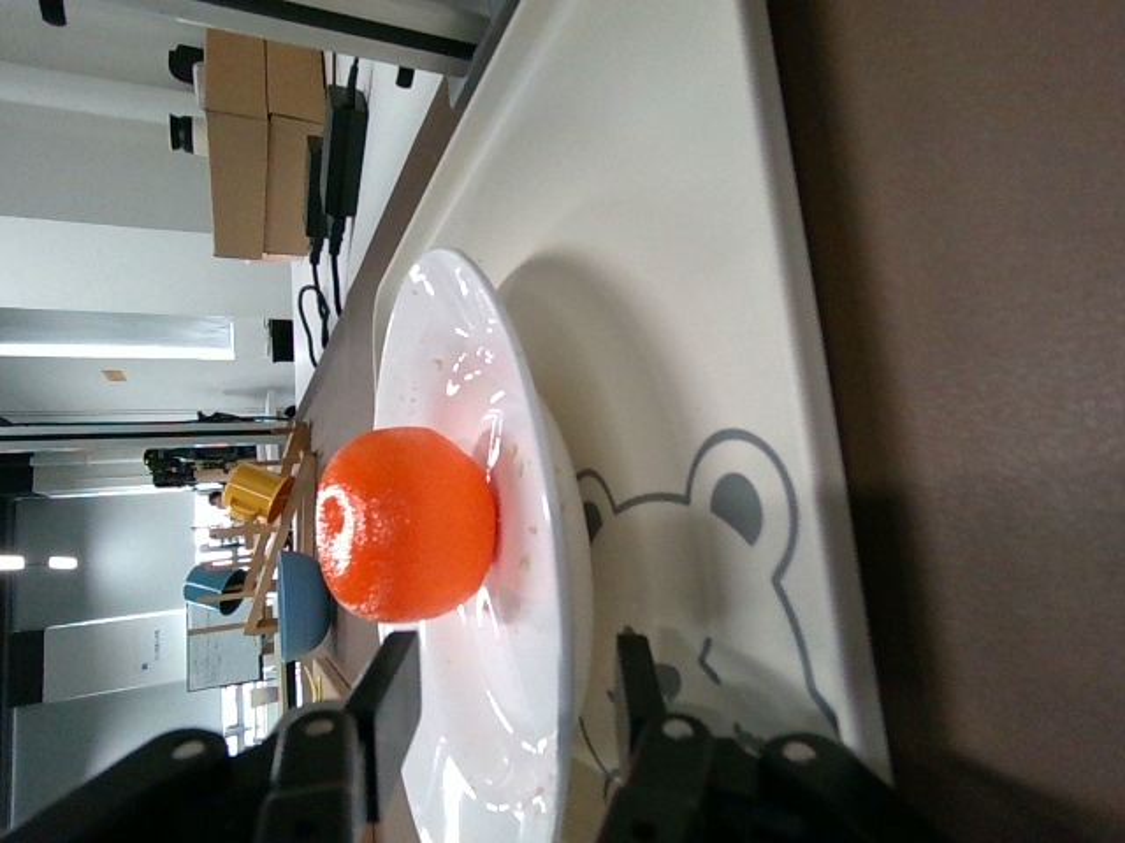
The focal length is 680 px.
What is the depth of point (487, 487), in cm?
25.2
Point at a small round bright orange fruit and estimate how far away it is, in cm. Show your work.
Position in the image: (405, 501)
Edges: (317, 524), (496, 524)
Size in pixels = 496 - 317 = 179 px
Actual size ≈ 6.5 cm
Distance from the camera = focal length × actual size / size in pixels = 680 × 6.5 / 179 = 24.7 cm
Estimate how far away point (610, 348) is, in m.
0.192
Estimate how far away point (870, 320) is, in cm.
11.4
